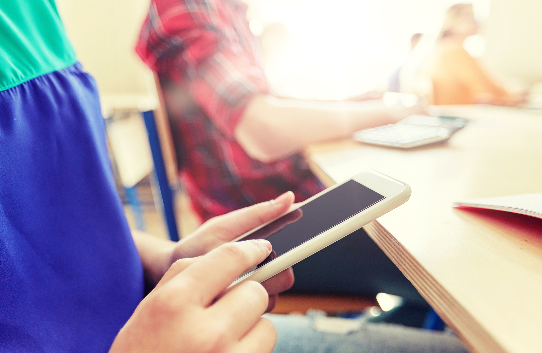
Euclidean the white smartphone at 323,220–the white calculator at 412,132 = 0.239 metres.
the white smartphone at 323,220 distance from lens = 0.235 metres.
the white calculator at 412,132 camera depth = 0.420 metres.
